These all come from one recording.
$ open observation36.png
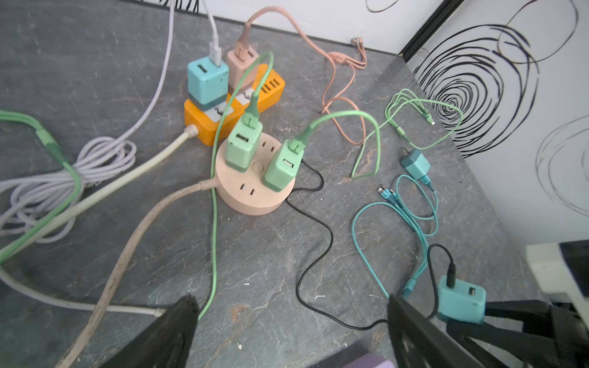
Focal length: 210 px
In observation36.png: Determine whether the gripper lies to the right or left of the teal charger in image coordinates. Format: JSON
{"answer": "left"}
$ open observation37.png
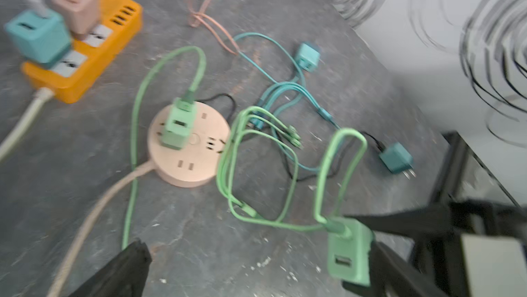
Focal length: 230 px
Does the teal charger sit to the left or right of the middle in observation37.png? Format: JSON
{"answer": "left"}
